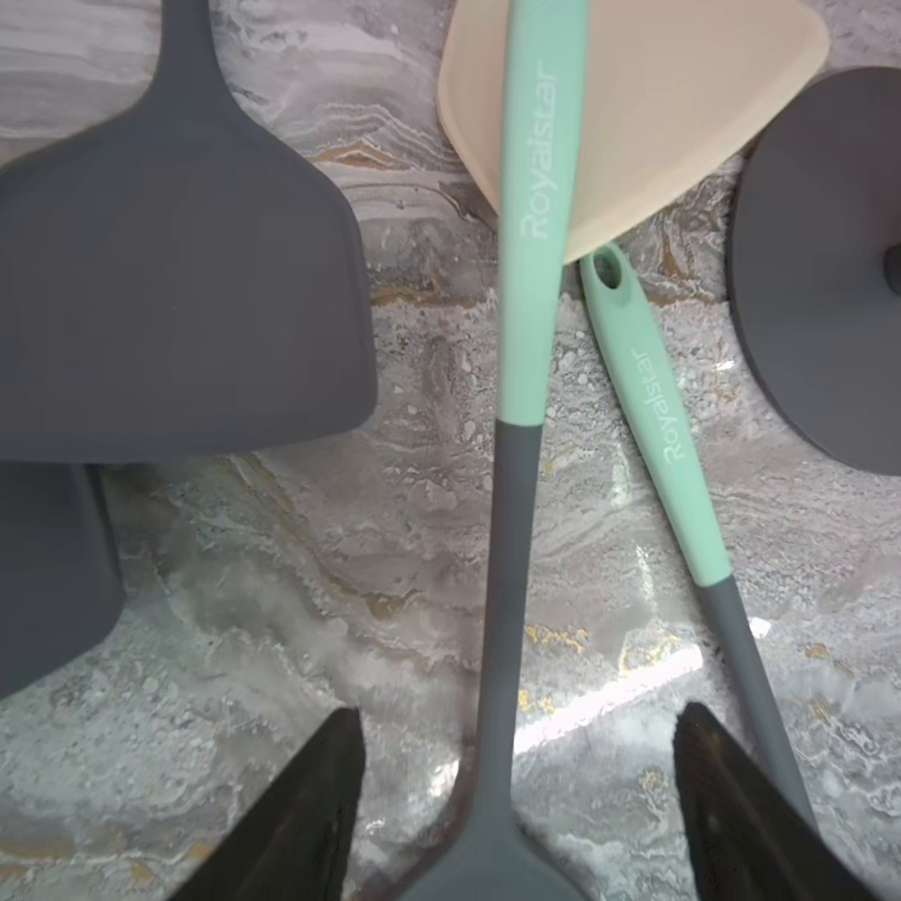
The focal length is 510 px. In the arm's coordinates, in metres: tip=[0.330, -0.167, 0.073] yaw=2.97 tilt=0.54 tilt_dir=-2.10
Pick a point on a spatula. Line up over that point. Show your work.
Spatula: pixel (493, 865)
Spot straight below the gripper: (490, 650)
Gap right in the picture ≈ 0.004 m
Gap up in the picture ≈ -0.067 m
Picture right, in the arm's axes = (cos(yaw), sin(yaw)) = (cos(2.97), sin(2.97)) = (-0.985, 0.171)
Picture up, in the arm's axes = (-sin(yaw), cos(yaw)) = (-0.171, -0.985)
Move = gap right × picture right + gap up × picture up = 0.004 × (-0.985, 0.171) + (-0.067) × (-0.171, -0.985) = (0.008, 0.067) m
Target = tip + move = (0.330, -0.167) + (0.008, 0.067) = (0.338, -0.100) m
Length of the move = √(0.008² + 0.067²) = 0.067 m
Lined up already (within 0.02 m)? 0.067 ≥ 0.02, so no
